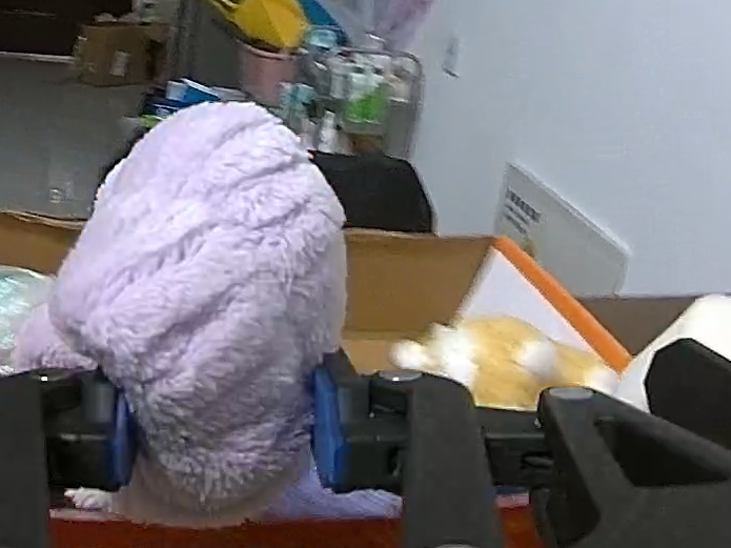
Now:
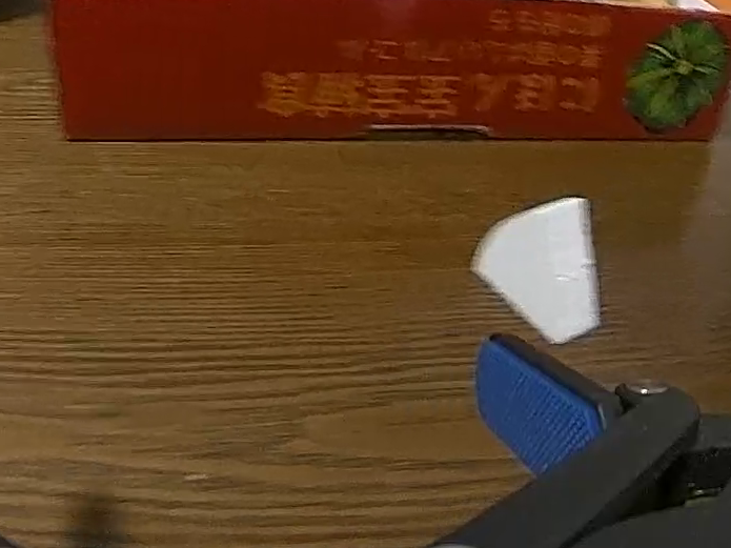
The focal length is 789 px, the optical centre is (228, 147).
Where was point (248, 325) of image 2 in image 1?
out of view
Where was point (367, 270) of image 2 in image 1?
out of view
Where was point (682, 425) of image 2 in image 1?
on the gripper
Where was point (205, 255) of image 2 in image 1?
out of view
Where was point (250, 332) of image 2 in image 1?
out of view
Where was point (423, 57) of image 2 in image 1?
out of view
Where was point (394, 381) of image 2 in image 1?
out of view
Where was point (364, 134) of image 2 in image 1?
out of view
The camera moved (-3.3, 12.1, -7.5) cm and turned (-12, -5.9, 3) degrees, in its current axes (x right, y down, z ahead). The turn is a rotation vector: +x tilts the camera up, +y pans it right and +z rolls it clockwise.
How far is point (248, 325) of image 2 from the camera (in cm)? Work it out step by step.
Same point in image 1: out of view, so can't triangulate
Depth ≈ 23.8 cm
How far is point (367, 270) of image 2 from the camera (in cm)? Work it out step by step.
Same point in image 1: out of view, so can't triangulate
Depth ≈ 26.1 cm
